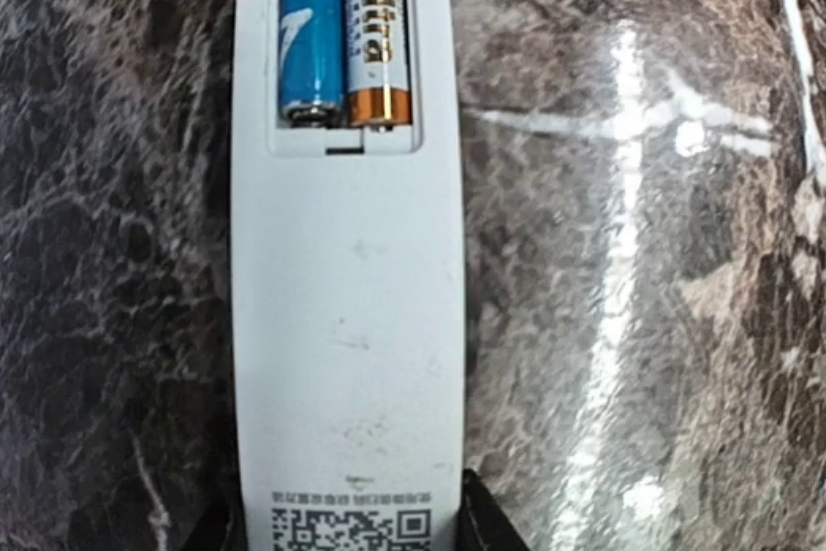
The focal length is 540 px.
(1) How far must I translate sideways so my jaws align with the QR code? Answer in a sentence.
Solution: Compared with the fingertips, the QR code sits off to the side by 0.5 centimeters to the right.
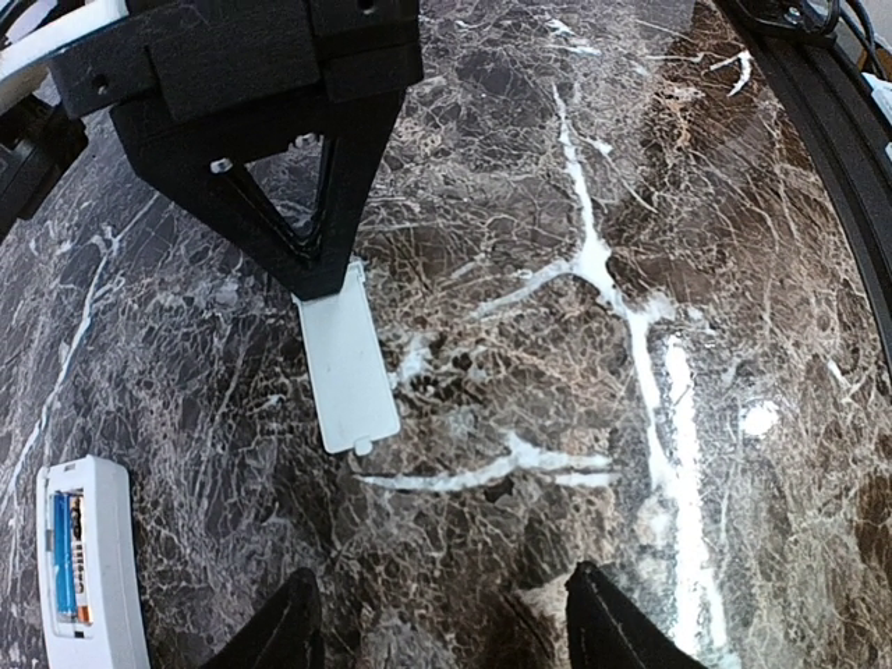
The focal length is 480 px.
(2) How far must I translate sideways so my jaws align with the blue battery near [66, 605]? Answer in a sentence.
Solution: Compared with the fingertips, the blue battery sits off to the side by 12.2 centimeters to the left.
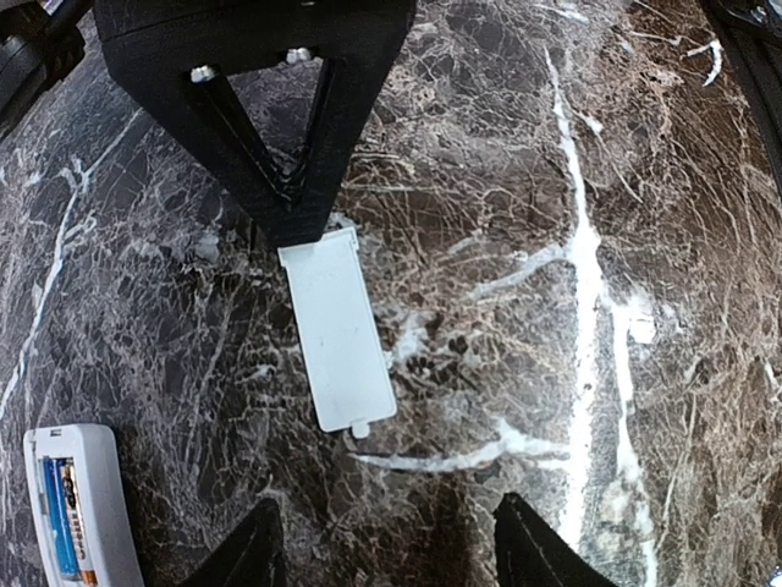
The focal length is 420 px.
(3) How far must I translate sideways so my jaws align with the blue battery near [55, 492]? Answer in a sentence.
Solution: Compared with the fingertips, the blue battery near [55, 492] sits off to the side by 11.5 centimeters to the left.
